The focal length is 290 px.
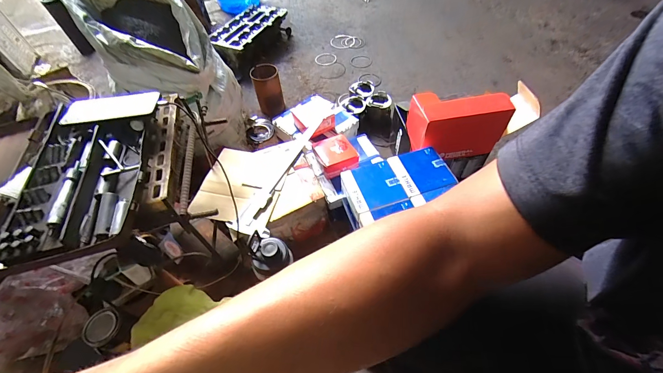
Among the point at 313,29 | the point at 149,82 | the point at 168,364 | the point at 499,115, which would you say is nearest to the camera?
the point at 168,364

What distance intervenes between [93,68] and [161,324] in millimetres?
1537

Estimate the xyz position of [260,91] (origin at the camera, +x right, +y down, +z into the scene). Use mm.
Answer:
(-266, -357, 1079)

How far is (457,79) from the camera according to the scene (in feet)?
4.292

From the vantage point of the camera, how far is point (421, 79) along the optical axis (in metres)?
1.251

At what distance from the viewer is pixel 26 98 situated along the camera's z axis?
2.002 feet

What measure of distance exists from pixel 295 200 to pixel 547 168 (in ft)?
1.819

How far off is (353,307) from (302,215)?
0.530 metres

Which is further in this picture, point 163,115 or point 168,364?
point 163,115

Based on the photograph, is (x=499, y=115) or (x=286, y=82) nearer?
(x=499, y=115)

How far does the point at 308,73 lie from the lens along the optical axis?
1310mm

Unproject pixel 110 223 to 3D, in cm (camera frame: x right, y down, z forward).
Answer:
(-32.7, 5.5, 42.6)

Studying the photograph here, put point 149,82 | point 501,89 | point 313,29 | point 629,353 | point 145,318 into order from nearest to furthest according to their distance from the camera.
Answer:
point 629,353
point 145,318
point 149,82
point 501,89
point 313,29

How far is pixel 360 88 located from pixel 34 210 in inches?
37.79

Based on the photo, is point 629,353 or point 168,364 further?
point 629,353

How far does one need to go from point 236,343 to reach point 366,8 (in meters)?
1.928

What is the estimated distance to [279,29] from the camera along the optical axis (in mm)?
1515

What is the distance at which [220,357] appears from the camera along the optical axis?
15.7 cm

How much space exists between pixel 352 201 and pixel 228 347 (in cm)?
47.8

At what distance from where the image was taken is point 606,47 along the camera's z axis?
4.542ft

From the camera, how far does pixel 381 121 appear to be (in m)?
1.066

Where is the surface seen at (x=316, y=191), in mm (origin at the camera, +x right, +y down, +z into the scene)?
(-37, 13, 696)

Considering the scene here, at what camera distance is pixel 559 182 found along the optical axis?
0.168 m
